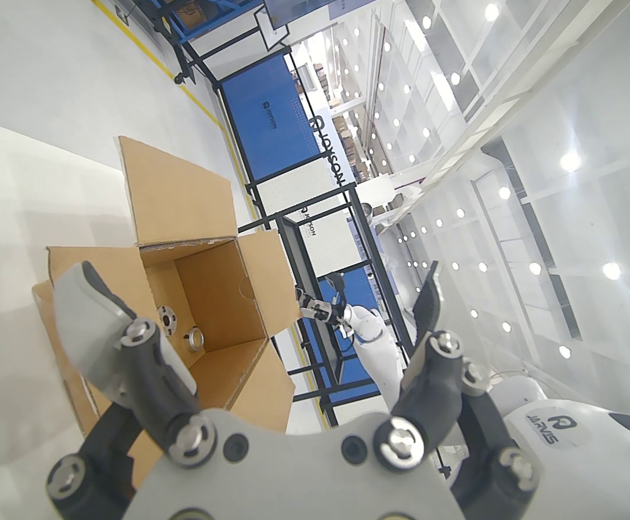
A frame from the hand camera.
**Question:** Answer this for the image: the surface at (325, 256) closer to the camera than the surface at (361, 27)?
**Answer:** yes

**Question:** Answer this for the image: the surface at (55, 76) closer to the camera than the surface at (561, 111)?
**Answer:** yes

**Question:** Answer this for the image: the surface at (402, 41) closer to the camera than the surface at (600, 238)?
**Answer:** no

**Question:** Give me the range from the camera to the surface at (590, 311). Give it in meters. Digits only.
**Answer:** 4.09

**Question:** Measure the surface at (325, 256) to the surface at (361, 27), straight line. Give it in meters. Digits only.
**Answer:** 4.10

